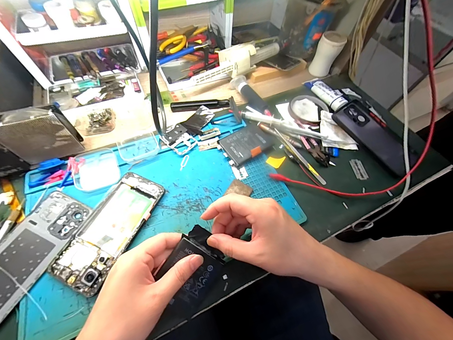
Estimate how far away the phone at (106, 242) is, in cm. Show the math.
Edge pixels: (145, 178), (70, 287)
Actual size across the view ~ 18.9 cm
Size in pixels = sqrt((145 - 70)**2 + (287 - 178)**2) = 132 px
Focal length ~ 190 px
Distance from the camera = focal length * actual size / size in pixels = 190 * 18.9 / 132 = 27.2 cm
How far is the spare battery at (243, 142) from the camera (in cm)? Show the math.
Edge pixels: (228, 157), (267, 133)
Actual size across the view ~ 8.4 cm
Size in pixels = sqrt((267 - 228)**2 + (157 - 133)**2) = 46 px
Distance from the camera = focal length * actual size / size in pixels = 190 * 8.4 / 46 = 34.7 cm
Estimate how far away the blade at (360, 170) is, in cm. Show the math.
Edge pixels: (353, 159), (364, 180)
Actual size across the view ~ 4.3 cm
Size in pixels = sqrt((364 - 353)**2 + (180 - 159)**2) = 24 px
Distance from the camera = focal length * actual size / size in pixels = 190 * 4.3 / 24 = 34.0 cm
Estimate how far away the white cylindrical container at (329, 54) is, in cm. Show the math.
Edge pixels: (338, 32), (314, 76)
Actual size across the view ~ 12.1 cm
Size in pixels = sqrt((338 - 314)**2 + (76 - 32)**2) = 50 px
Distance from the camera = focal length * actual size / size in pixels = 190 * 12.1 / 50 = 46.0 cm
